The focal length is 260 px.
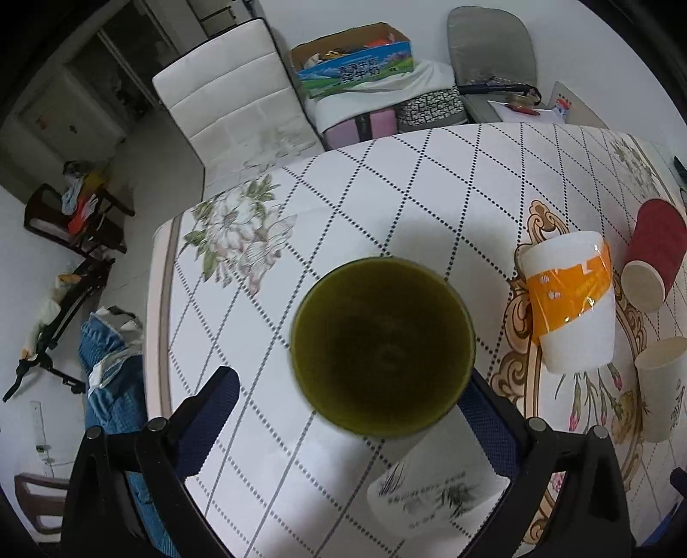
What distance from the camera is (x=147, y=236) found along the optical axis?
136.8cm

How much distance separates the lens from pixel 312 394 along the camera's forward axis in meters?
0.093

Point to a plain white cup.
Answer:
(664, 386)

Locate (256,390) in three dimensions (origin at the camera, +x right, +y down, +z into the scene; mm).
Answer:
(-72, 82, 195)

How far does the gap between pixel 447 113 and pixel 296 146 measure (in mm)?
482

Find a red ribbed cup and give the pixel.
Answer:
(655, 253)

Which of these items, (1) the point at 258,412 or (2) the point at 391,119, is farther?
(2) the point at 391,119

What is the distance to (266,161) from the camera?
0.686 meters

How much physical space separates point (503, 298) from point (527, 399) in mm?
82

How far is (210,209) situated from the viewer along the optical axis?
27.5 centimetres

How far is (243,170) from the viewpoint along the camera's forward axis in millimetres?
707

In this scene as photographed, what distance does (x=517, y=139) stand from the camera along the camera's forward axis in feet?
0.742

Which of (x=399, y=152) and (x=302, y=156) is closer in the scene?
(x=399, y=152)

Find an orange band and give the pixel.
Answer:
(567, 307)

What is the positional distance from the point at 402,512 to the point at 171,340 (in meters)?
0.258

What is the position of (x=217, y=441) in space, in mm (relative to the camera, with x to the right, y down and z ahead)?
(-113, 135, 186)

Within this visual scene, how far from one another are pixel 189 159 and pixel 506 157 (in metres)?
2.062

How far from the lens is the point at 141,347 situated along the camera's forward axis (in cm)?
59.0

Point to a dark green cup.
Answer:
[382, 350]

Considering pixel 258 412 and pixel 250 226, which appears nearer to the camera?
pixel 258 412

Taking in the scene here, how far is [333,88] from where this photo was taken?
1.911ft
